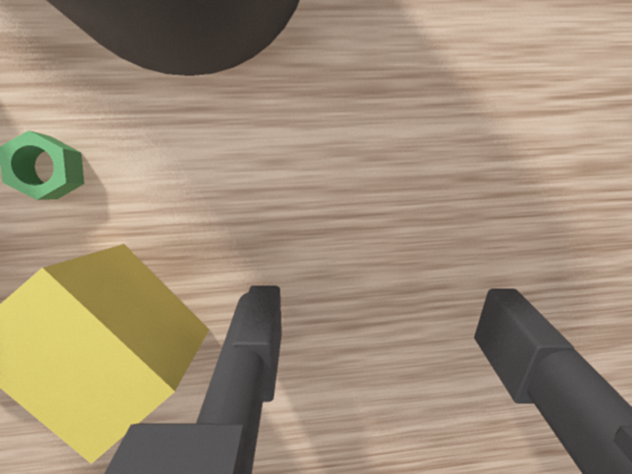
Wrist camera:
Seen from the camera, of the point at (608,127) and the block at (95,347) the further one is the point at (608,127).
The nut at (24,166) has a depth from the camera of 108 millimeters.
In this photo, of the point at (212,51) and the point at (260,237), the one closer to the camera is the point at (212,51).
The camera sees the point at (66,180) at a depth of 106 millimeters.
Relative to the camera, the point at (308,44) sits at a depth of 117 millimeters.
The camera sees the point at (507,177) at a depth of 131 millimeters.
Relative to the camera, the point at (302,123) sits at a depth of 120 millimeters.
